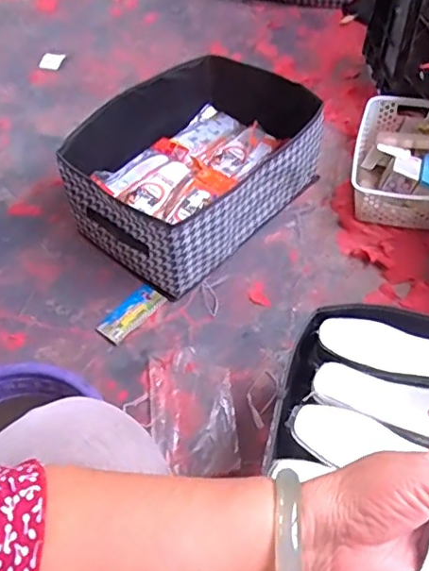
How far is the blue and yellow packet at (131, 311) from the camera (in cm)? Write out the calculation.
Endpoints: (104, 337), (156, 291)
Physical size ≈ 12.2 cm
Apparent size = √((156 − 104)² + (337 − 291)²) = 69 px
Focal length ≈ 570 px
Depth = focal length × physical size / apparent size = 570 × 12.2 / 69 = 100.8 cm
